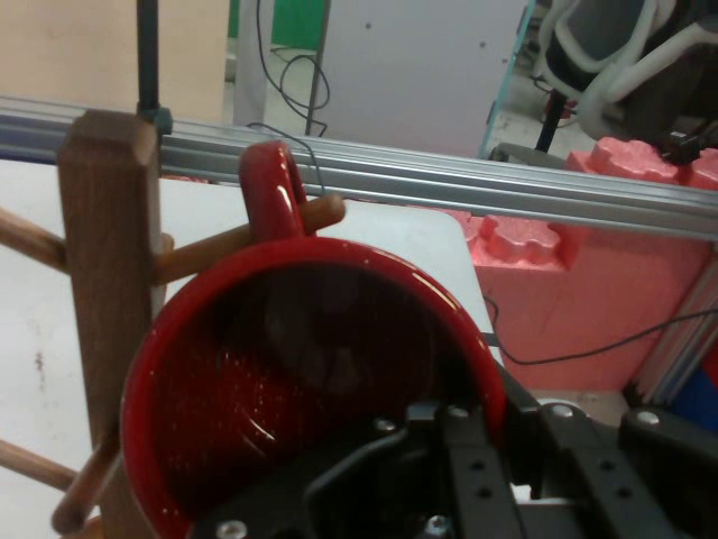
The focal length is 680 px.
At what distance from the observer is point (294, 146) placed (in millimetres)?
954

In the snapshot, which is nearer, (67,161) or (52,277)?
(67,161)

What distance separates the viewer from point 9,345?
0.528 m

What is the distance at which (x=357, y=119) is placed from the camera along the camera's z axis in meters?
1.171

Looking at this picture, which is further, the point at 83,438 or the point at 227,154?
the point at 227,154

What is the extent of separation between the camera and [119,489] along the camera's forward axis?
0.825ft

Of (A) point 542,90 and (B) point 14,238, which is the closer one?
(B) point 14,238

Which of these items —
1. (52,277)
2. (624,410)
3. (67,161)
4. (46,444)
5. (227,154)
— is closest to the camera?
(67,161)

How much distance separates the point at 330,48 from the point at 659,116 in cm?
73.8

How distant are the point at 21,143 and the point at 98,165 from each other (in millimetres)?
848

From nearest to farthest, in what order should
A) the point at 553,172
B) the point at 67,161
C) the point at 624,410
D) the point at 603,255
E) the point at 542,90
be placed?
the point at 67,161 → the point at 553,172 → the point at 603,255 → the point at 624,410 → the point at 542,90

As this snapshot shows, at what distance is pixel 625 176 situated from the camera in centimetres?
112.4

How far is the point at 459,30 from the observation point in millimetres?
1094

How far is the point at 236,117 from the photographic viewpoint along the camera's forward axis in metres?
1.147

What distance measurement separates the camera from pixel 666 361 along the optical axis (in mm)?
1314

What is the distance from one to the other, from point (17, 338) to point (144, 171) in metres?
0.427

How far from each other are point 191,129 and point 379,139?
1.214 feet

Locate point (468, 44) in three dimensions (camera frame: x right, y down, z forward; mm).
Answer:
(177, -365, 1107)

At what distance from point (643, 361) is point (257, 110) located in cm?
89.0

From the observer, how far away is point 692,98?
54.32 inches

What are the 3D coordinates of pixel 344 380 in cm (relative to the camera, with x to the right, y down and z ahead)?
(-0.4, 3.3, 20.1)

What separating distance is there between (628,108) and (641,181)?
42.7 centimetres

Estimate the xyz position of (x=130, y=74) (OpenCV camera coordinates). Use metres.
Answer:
(-0.336, -0.286, 1.005)
